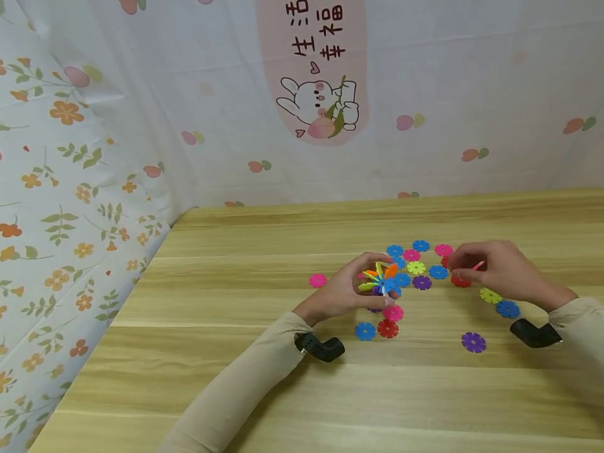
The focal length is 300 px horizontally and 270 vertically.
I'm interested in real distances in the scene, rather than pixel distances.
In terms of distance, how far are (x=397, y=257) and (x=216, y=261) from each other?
37.1 cm

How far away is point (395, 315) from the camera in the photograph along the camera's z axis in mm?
472

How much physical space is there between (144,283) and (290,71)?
0.528 metres

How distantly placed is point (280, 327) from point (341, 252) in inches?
9.71

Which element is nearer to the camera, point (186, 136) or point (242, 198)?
point (186, 136)

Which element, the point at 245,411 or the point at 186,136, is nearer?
the point at 245,411

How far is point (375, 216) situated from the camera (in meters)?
0.656

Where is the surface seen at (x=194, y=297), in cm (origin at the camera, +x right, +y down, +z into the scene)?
(-20.0, 14.8, 57.0)

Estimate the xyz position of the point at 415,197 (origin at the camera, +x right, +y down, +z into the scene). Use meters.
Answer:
(0.267, -0.076, 0.674)

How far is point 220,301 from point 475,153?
585mm

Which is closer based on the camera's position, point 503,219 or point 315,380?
point 315,380

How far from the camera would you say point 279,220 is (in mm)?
700

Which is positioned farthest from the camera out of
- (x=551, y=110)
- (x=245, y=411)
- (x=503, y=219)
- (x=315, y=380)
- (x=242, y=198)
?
(x=242, y=198)

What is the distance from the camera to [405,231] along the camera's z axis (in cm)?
60.4

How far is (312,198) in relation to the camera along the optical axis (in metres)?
0.723

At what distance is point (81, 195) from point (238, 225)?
0.291 metres

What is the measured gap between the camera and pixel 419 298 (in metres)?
0.487

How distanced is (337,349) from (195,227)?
47.9 cm

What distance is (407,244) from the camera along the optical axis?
0.578 meters

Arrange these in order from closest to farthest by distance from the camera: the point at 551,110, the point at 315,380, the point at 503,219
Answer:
the point at 315,380
the point at 551,110
the point at 503,219

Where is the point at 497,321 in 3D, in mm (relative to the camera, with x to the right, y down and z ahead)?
(300, 163, 434)

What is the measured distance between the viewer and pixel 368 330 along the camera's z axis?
463mm

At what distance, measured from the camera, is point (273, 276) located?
576 millimetres
